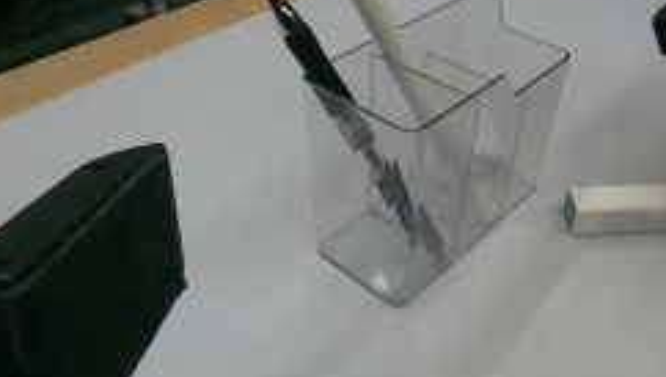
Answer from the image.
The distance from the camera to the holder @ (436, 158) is 23 cm.
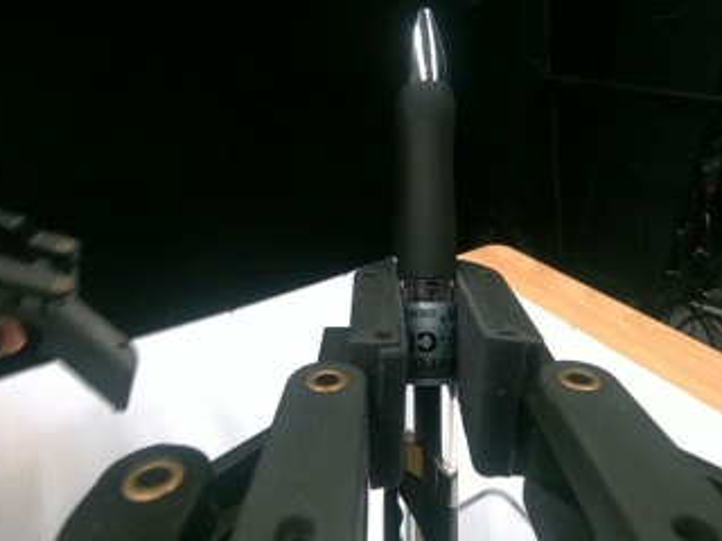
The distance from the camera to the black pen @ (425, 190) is 11 cm.
